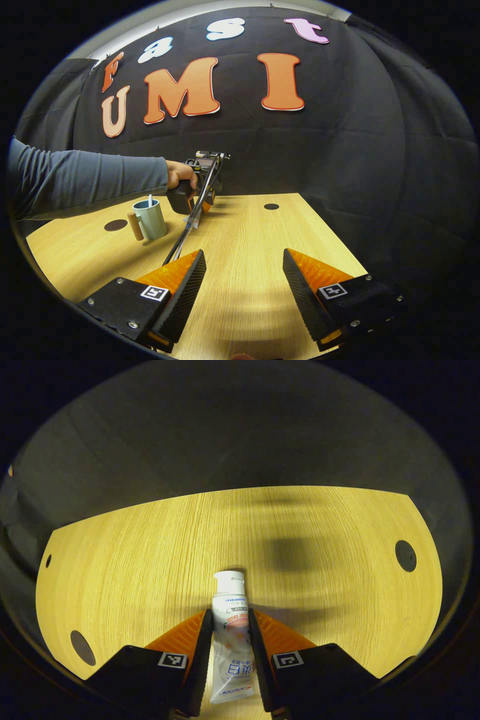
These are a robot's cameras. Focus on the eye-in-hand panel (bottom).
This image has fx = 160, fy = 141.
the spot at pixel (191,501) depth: 246 millimeters
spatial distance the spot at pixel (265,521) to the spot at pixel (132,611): 226 millimeters
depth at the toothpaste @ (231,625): 123 millimeters
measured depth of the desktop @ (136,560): 201 millimeters
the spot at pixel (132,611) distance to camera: 158 millimeters
